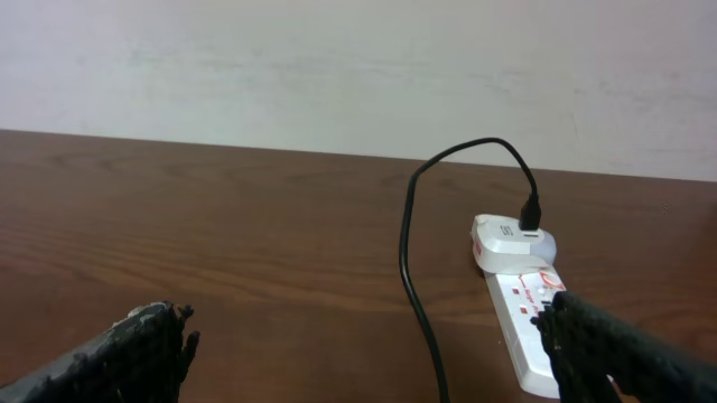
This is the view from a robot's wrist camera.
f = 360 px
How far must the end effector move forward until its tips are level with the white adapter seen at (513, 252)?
20.9 centimetres
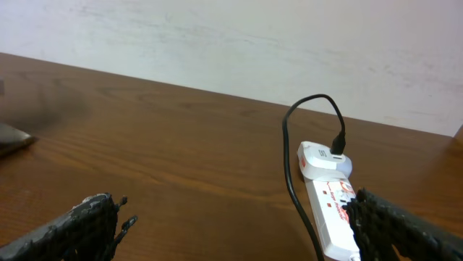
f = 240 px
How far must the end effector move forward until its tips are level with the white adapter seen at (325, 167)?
21.9 centimetres
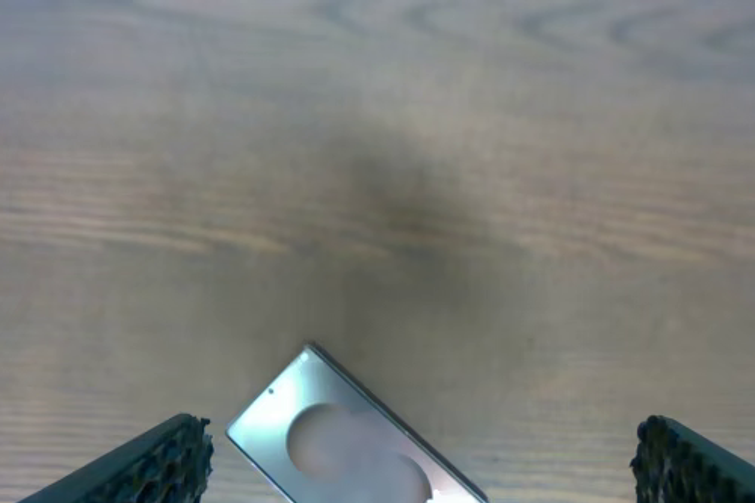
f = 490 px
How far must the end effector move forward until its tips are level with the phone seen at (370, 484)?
14.5 centimetres
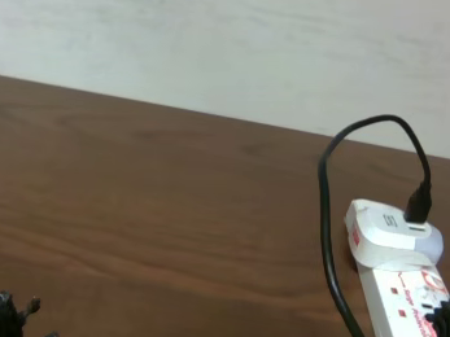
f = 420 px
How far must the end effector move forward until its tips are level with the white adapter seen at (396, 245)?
22.0 centimetres
